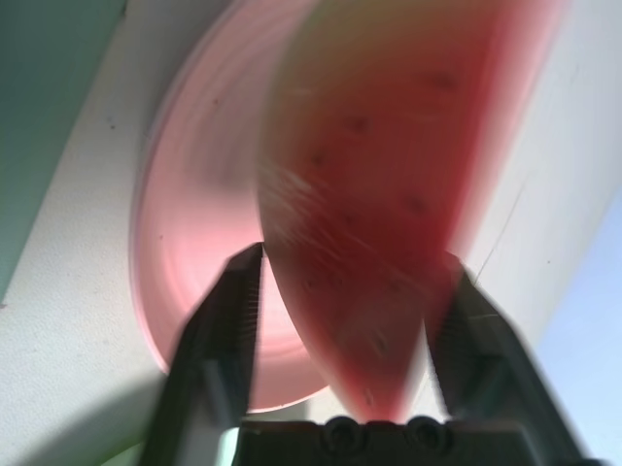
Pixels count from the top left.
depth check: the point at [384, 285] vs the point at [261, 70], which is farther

point at [261, 70]

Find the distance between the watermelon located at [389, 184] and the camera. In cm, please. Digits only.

8.9

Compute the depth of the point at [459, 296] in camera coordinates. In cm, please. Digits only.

9.4

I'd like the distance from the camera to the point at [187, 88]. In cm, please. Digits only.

11.8

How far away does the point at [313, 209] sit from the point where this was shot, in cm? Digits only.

10.0

